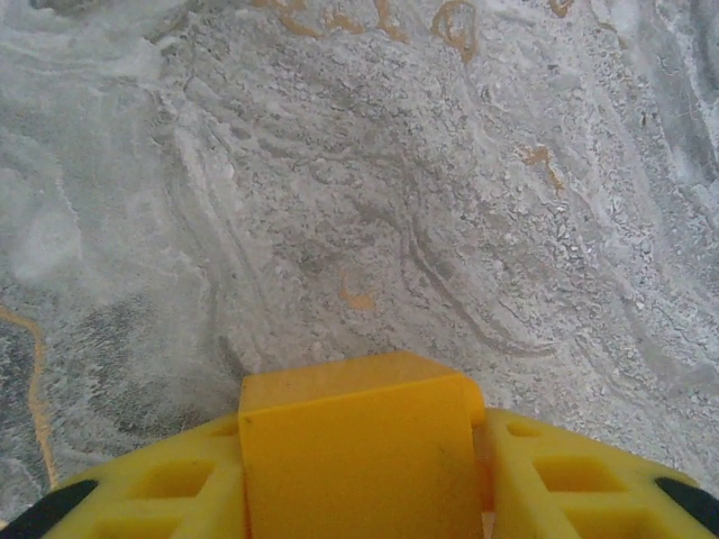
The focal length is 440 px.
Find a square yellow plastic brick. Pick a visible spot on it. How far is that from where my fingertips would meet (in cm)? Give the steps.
Where the fingertips would meet: pixel (371, 435), depth ≈ 9.3 cm
Square yellow plastic brick: pixel (357, 449), depth ≈ 7.1 cm
Ahead = object depth - fingertip depth = 7.1 - 9.3 = -2.2 cm
Right of the fingertips ≈ -0.2 cm
Down from the fingertips ≈ -0.6 cm
Distance = sqrt(ahead^2 + right^2 + down^2) = sqrt((-2.2)^2 + (-0.2)^2 + (-0.6)^2) = 2.3 cm
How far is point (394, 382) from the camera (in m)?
0.075
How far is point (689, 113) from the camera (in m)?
0.132
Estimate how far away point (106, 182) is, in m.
0.093
